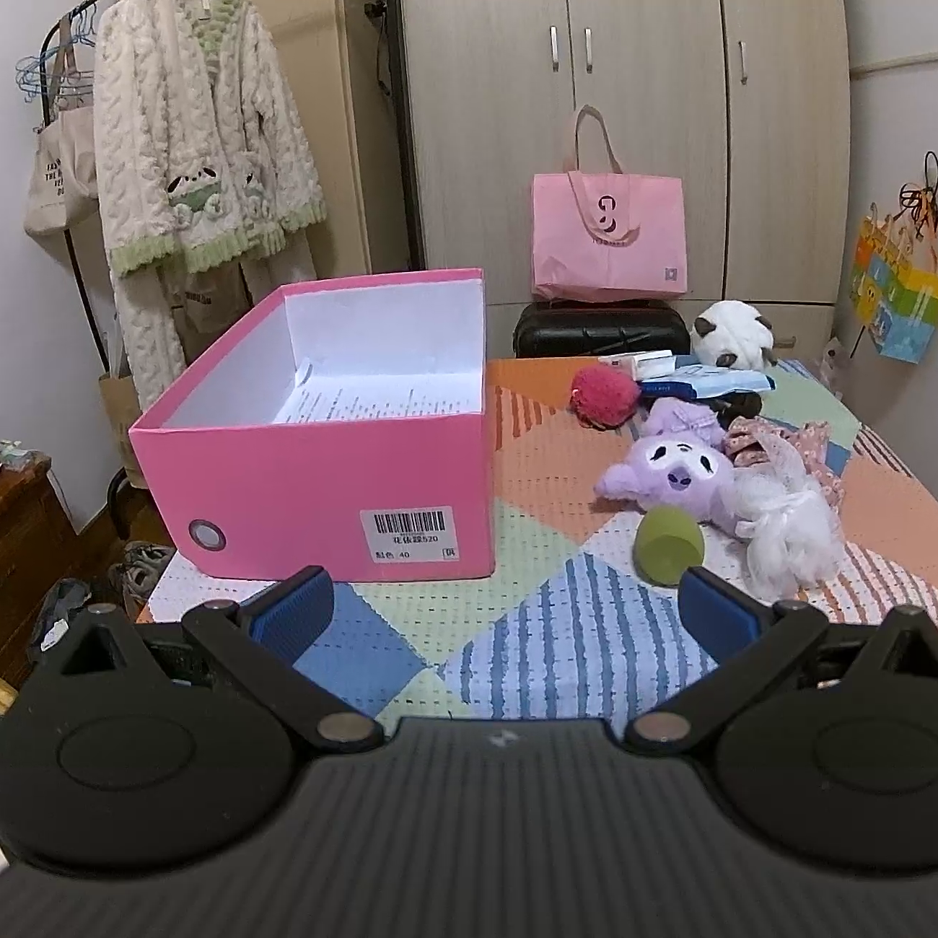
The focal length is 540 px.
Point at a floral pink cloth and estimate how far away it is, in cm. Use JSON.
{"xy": [812, 445], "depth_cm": 34.3}
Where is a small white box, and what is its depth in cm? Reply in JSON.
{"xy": [638, 360], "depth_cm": 44.7}
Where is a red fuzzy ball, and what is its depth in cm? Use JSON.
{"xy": [606, 392], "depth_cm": 43.0}
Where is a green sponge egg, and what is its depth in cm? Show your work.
Position in the image: (668, 542)
Edges: (661, 586), (677, 508)
Size in pixels = √((677 - 661)² + (586 - 508)²) = 80 px
Physical size ≈ 4.5 cm
Depth = focal length × physical size / size in pixels = 540 × 4.5 / 80 = 30.4 cm
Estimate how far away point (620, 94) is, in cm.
94.5
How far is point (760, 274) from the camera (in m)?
1.150
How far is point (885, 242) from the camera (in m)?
0.791
